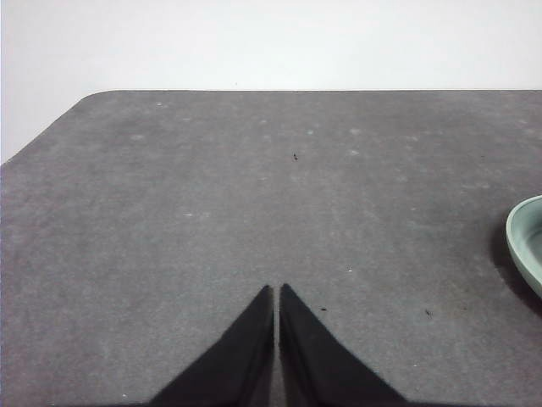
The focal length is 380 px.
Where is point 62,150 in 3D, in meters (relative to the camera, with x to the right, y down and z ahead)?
(-0.262, -0.065, 0.471)

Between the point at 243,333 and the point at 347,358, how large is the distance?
0.97 inches

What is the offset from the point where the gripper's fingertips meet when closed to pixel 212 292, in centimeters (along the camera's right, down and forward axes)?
(-4.9, 3.5, 15.8)

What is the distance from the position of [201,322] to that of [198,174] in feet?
0.686

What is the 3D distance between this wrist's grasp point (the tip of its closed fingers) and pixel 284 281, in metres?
0.171

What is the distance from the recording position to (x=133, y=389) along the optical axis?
21.8 cm

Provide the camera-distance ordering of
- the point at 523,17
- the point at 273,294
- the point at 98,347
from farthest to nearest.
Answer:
the point at 523,17
the point at 273,294
the point at 98,347

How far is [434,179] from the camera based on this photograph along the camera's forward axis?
1.409 feet

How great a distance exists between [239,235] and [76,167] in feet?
0.742

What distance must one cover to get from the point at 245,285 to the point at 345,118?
1.233 ft

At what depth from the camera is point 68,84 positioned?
668 mm

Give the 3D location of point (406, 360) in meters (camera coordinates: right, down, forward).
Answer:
(0.079, 0.096, 0.237)

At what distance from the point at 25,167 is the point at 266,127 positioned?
0.298 meters

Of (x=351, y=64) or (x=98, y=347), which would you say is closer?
(x=98, y=347)

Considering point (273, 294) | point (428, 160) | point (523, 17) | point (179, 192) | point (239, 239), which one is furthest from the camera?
point (523, 17)

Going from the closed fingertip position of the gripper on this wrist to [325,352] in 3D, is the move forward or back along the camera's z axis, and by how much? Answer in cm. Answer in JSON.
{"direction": "back", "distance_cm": 4.2}

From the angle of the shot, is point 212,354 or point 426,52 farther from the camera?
point 426,52

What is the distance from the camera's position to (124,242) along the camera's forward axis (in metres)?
0.326

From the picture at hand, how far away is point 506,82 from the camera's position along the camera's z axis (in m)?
0.708

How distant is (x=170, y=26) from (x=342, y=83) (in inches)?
12.05

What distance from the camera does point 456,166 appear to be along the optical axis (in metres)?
0.456

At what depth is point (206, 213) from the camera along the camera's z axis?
366 mm

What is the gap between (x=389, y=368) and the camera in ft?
0.764

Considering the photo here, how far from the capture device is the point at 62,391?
8.52 inches

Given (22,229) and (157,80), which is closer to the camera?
(22,229)

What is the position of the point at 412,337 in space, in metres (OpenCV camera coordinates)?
(0.088, 0.087, 0.252)

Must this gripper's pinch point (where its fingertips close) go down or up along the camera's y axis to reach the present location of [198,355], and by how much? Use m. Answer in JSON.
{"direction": "down", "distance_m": 0.064}
